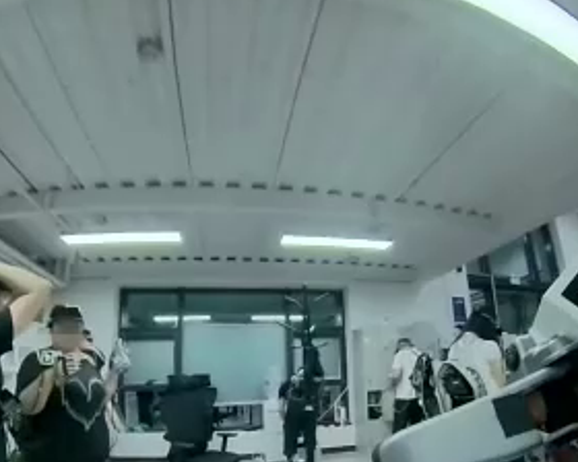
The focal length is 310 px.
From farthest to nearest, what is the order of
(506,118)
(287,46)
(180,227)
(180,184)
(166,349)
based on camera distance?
1. (166,349)
2. (180,227)
3. (180,184)
4. (506,118)
5. (287,46)

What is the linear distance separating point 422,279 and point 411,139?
10.970 ft

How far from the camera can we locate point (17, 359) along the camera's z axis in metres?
2.680

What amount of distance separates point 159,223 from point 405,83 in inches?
109.97

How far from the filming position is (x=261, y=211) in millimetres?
3022

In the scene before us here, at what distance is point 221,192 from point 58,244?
246.7 centimetres

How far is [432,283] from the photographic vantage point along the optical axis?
5225 millimetres

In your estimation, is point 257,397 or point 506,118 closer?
point 506,118

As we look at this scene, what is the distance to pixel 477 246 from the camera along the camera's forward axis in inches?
158.47

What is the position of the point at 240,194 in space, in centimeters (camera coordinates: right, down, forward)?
(-44.9, -34.4, 299.2)

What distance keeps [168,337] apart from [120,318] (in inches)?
31.29

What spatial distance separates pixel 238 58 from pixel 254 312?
11.567 ft

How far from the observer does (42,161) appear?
2.337 m

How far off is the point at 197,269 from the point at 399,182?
3.085 m

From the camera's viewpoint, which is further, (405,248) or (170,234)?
(405,248)

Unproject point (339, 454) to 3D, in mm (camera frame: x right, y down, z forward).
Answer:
(756, 3182, 3668)

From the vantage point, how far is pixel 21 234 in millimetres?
3222

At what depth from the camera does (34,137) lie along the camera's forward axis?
2085 millimetres

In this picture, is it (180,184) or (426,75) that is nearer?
(426,75)

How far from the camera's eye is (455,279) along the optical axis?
534.9 centimetres

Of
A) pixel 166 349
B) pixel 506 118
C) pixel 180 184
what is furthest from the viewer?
pixel 166 349

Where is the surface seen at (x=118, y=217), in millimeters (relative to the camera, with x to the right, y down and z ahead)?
(-1860, -223, 3297)

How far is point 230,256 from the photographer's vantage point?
4522mm
